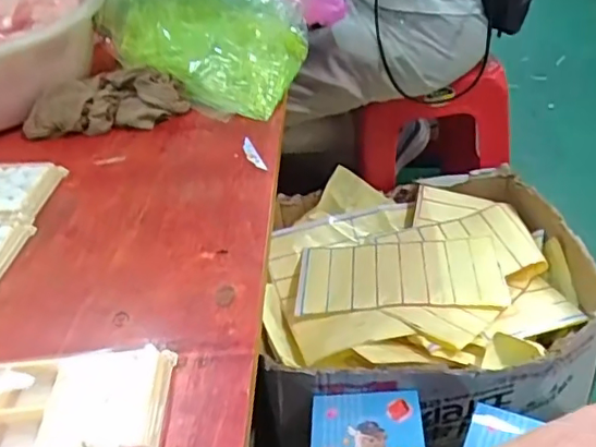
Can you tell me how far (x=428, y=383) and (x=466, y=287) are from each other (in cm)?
21.7

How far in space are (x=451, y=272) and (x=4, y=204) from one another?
699 millimetres

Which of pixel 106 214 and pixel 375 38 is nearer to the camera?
pixel 106 214

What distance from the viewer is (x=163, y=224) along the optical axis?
48.7 centimetres

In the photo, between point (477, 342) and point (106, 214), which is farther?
point (477, 342)

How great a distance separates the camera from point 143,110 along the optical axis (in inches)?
23.93

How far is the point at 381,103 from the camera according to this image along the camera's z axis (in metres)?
1.03

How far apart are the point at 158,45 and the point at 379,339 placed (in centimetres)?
51.2

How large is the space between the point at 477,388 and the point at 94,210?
572 millimetres

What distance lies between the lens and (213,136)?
0.59 metres

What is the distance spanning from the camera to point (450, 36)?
0.96 m

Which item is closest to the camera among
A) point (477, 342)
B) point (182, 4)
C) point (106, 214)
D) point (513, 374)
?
point (106, 214)

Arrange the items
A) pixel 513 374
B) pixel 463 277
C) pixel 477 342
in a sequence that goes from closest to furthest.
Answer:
pixel 513 374, pixel 477 342, pixel 463 277

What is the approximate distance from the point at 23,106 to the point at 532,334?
0.75 m

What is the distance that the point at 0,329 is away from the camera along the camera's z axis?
0.43 metres

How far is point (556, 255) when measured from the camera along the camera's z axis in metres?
1.02

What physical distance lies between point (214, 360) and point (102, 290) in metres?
0.11

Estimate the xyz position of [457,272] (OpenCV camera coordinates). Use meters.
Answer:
(0.261, 0.080, 1.000)

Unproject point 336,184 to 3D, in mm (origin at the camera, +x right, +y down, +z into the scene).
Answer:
(68, -68, 1089)

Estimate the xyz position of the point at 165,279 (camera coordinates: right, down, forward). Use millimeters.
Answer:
(-94, 40, 444)

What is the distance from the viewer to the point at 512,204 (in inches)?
42.33

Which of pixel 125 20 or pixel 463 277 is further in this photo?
pixel 463 277

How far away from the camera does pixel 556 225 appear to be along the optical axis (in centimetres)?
102.7
